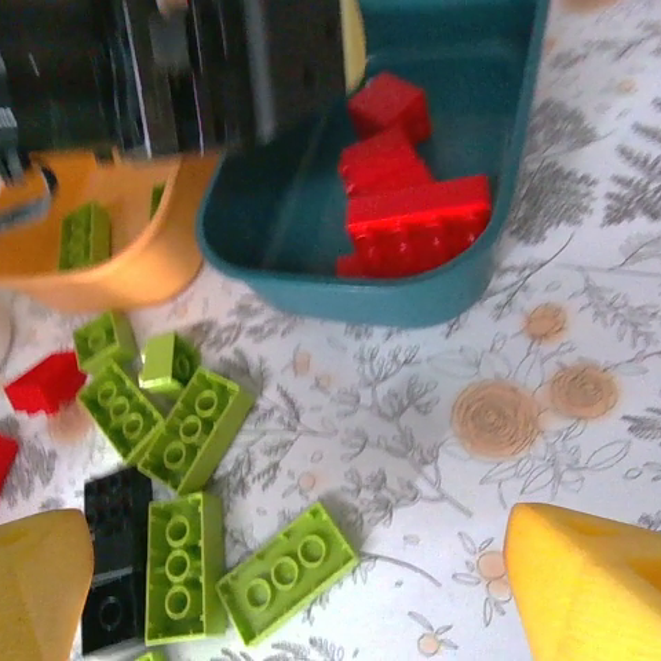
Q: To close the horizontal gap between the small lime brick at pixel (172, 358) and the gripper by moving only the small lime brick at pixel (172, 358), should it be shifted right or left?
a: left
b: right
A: b
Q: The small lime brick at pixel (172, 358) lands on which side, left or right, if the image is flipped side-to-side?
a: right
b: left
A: a
